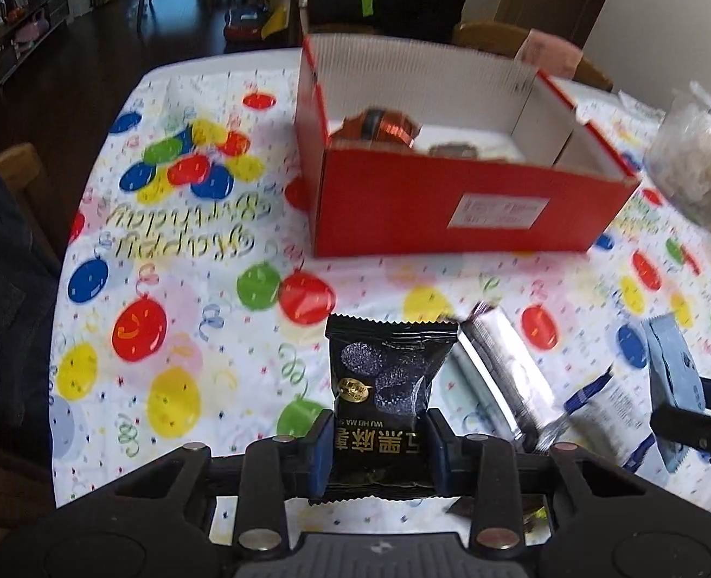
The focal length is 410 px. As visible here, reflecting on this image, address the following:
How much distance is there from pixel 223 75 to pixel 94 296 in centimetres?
36.9

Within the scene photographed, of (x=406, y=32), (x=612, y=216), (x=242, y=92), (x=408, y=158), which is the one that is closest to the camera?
(x=408, y=158)

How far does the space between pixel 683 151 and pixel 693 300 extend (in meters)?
0.256

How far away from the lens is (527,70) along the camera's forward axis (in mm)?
406

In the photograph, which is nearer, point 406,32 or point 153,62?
point 406,32

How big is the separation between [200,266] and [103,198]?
0.147 meters

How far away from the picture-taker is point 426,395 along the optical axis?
143 mm

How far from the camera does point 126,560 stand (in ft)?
0.151

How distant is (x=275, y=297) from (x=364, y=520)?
0.547 feet

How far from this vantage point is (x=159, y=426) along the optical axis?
0.751 ft

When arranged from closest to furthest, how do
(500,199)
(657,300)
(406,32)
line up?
(500,199), (657,300), (406,32)

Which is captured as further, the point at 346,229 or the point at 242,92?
the point at 242,92

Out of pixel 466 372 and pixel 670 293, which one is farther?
pixel 670 293

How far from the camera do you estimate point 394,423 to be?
13.7 centimetres

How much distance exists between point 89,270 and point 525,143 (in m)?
0.495

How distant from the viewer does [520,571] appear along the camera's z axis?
4.6 cm

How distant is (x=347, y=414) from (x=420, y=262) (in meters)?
0.209

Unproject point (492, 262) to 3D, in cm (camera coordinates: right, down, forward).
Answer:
(12.0, -2.5, 34.6)

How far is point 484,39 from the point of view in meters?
0.804

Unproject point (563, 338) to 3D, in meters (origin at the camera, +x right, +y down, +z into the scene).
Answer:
(0.175, 0.040, 0.309)

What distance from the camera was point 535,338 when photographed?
0.306m

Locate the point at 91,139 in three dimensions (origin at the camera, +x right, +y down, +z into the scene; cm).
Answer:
(-125.1, -73.2, 153.4)

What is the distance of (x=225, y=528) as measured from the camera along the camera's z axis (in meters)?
0.197
